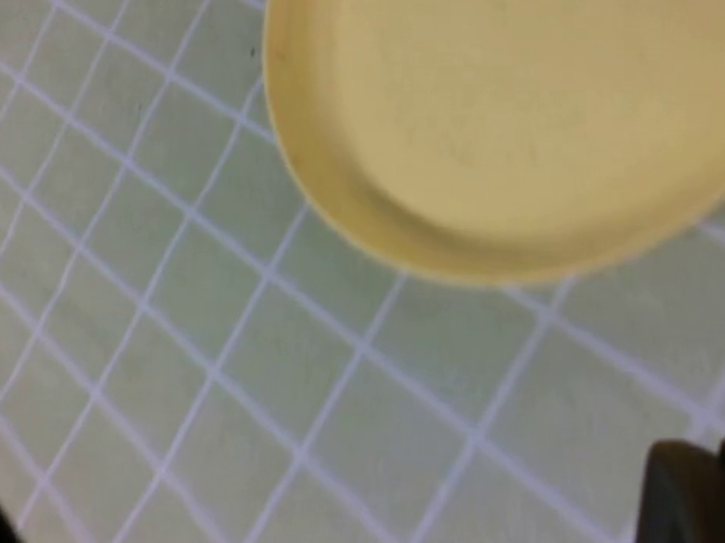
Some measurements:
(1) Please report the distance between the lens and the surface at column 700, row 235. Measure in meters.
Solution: 0.244 meters
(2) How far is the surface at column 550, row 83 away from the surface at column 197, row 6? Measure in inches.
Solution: 6.3 inches
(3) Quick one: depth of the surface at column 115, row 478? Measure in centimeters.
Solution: 34.6 centimeters
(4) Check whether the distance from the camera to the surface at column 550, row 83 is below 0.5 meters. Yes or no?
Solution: yes
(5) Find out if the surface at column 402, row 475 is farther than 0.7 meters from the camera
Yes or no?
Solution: no
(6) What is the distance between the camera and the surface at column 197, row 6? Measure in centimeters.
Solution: 36.9 centimeters
